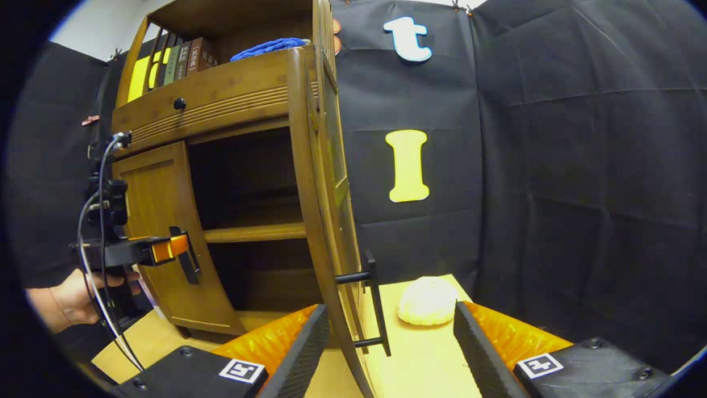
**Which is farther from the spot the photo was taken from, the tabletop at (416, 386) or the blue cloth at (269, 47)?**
The blue cloth

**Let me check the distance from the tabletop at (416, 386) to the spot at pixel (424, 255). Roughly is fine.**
75 cm

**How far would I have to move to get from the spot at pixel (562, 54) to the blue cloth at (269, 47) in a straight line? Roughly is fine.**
86 cm

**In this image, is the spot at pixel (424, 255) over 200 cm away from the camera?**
No

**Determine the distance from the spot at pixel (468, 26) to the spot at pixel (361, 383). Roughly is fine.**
151 cm

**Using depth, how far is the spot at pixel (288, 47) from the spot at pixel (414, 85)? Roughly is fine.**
68 cm

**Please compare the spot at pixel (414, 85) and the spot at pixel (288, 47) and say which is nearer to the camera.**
The spot at pixel (288, 47)

